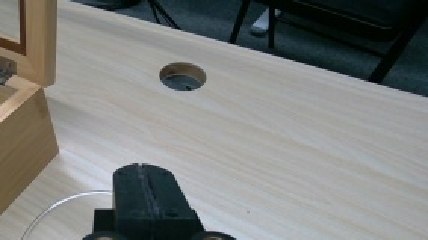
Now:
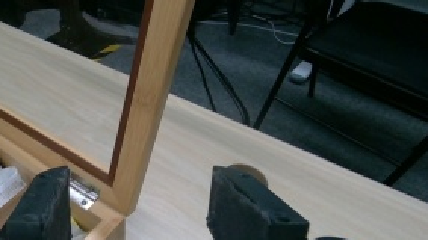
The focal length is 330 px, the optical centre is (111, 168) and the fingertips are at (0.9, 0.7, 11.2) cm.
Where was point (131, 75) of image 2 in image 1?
out of view
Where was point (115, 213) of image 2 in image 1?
[32, 83]
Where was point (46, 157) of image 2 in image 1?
out of view
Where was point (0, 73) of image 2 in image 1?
out of view
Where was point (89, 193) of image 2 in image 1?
[8, 75]
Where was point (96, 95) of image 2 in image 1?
out of view
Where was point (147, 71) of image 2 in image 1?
out of view
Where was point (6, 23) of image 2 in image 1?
out of view
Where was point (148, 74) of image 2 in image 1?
out of view
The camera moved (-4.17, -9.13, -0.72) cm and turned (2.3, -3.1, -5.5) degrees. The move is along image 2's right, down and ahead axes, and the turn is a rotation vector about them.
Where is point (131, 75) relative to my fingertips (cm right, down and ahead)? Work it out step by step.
Same point in image 1: out of view, so can't triangulate
Estimated depth ≈ 20.1 cm
Right of the camera = (x - centre x) · depth / focal length = (131 - 111) · 20.1 / 330 = 1.2 cm
Down from the camera = (y - centre y) · depth / focal length = (75 - 168) · 20.1 / 330 = -5.7 cm
From the fingertips = (right, down, depth) - fingertips = (1.2, -5.7, 20.1) - (0.9, 0.7, 11.2) = (0.3, -6.4, 8.9) cm
Between the fingers? no
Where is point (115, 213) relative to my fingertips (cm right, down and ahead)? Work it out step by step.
Same point in image 1: (32, 83)
Lens distortion: small
Without the rotation = (32, 83) rotated by (-2.3, 3.1, 5.5) degrees = (59, 92)
Shift in y = 92 - 213 = -121 px
Pixels from centre = 92 - 168 = -76 px
Depth = (focal length · move down - pixels from centre · move ahead) / shift = (330 · (-9.13) - (-76) · (-0.72)) / (-121) = (-3012.9 - 54.72) / (-121) = -3067.62 / (-121) = 25.4 cm
Right of the camera = (x - centre x) · depth / focal length = (115 - 111) · 25.4 / 330 = 0.3 cm
Down from the camera = (y - centre y) · depth / focal length = (213 - 168) · 25.4 / 330 = 3.5 cm
From the fingertips = (right, down, depth) - fingertips = (0.3, 3.5, 25.4) - (0.9, 0.7, 11.2) = (-0.6, 2.8, 14.2) cm
Between the fingers? no
